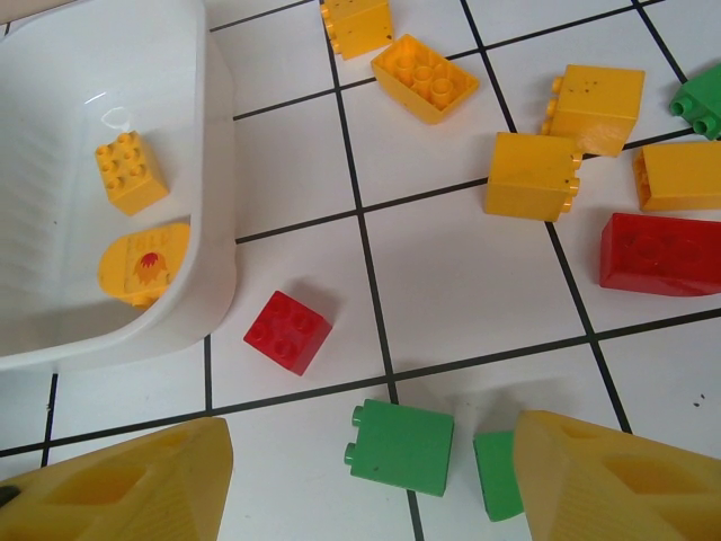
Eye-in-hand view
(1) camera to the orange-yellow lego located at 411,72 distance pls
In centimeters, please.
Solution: 27.4 cm
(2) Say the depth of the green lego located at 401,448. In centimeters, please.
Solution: 18.4 cm
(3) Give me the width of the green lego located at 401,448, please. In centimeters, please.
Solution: 3.9 cm
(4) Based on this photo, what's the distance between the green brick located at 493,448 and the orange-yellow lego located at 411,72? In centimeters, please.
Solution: 21.8 cm
